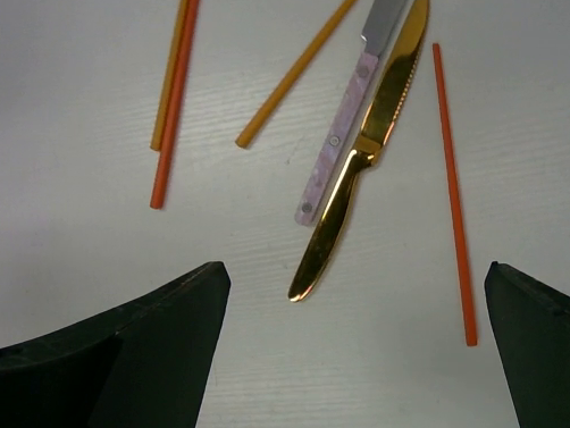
Query: Is a gold knife visible? Reply YES or NO.
Result: YES
Query: How far ahead of the fingertips, along the approach axis, is the pink-handled knife at (x=335, y=147) (inches)? Round it.
Result: 5
